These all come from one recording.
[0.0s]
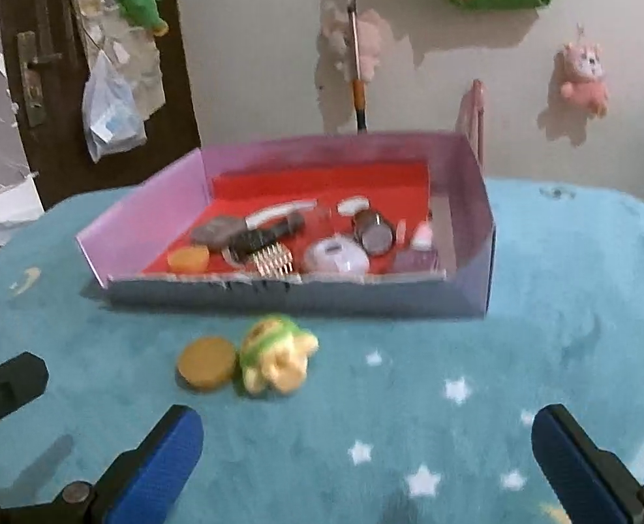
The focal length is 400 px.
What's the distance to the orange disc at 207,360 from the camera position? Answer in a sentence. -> The camera is 8.9 inches from the orange disc at 207,360.
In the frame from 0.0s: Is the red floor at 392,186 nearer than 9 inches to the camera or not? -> Nope.
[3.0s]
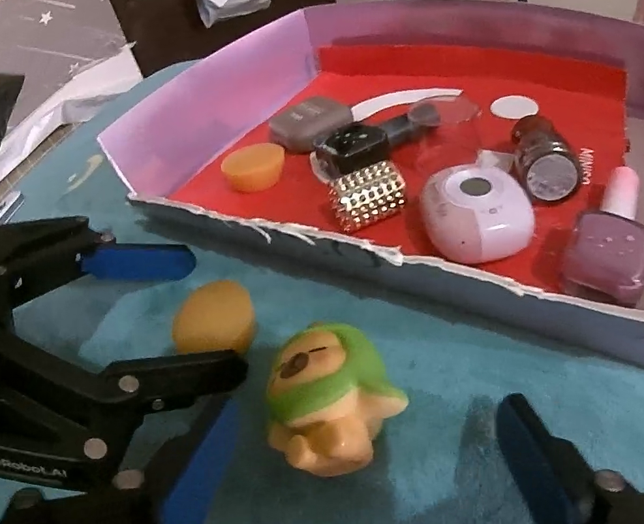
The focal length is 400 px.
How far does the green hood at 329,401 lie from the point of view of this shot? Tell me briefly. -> About 4.0 inches.
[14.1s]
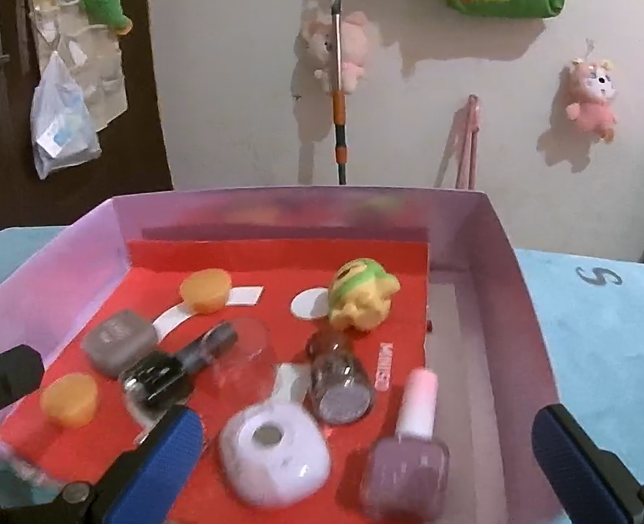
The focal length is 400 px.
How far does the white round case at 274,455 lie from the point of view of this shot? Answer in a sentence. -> Its depth is about 5.8 inches.
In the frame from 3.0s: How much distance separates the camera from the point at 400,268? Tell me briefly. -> Roughly 5.0 inches from the viewpoint.
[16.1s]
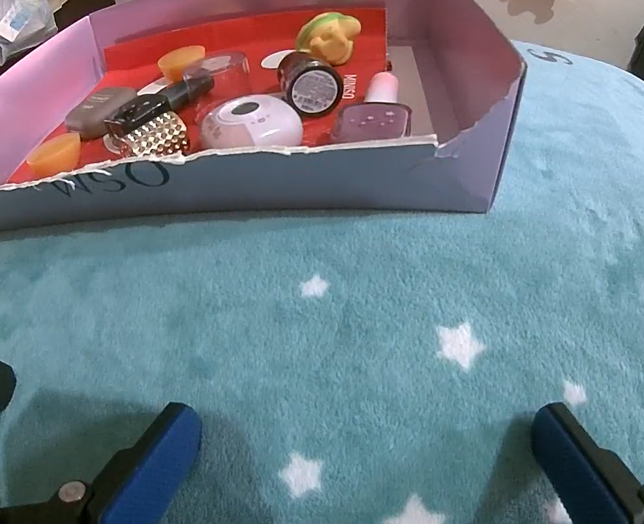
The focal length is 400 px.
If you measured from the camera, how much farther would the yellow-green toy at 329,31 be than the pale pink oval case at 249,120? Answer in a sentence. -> It's 2.2 inches deeper.
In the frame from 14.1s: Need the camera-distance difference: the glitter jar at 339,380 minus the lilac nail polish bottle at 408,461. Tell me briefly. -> 1.2 inches farther.
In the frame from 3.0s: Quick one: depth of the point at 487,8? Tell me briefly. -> 8.9 inches from the camera.
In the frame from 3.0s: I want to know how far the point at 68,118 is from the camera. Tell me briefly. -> 25.3 inches from the camera.
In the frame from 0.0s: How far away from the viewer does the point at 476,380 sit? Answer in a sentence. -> I'd say 7.9 inches.
